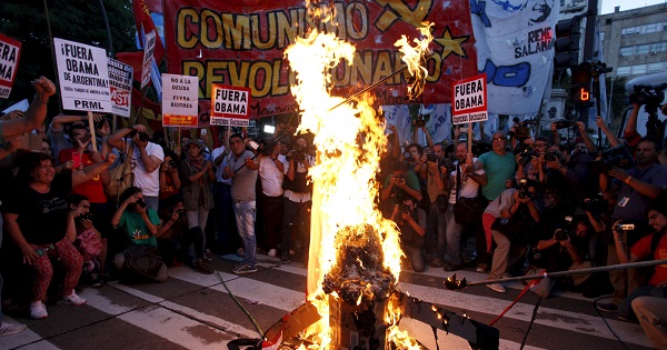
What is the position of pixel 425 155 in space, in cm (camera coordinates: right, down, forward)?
(169, -37, 768)

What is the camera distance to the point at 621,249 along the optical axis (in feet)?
17.1

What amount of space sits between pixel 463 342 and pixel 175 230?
5.06 meters

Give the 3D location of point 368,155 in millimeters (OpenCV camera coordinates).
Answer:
(370, -212, 4410)

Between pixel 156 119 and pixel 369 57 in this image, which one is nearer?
pixel 369 57

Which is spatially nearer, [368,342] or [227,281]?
[368,342]

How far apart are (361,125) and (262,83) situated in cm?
552

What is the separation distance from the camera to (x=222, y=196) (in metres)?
8.33

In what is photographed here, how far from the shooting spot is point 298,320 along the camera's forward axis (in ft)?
11.4

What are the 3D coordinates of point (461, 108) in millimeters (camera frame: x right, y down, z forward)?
(2392, -1243, 7770)

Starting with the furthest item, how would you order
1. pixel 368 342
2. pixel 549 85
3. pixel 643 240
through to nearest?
pixel 549 85 > pixel 643 240 > pixel 368 342

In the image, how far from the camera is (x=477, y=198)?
24.1 ft

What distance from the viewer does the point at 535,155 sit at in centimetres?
682

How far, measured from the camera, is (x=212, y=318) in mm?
5207

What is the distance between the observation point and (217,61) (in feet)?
30.7

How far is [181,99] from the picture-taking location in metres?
8.11

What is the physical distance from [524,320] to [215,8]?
850cm

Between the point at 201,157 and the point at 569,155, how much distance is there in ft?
24.6

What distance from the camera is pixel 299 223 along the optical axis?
819 cm

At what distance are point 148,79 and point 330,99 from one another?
5.92 metres

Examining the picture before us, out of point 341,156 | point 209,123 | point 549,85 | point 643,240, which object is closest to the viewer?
point 341,156

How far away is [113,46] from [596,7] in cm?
1764
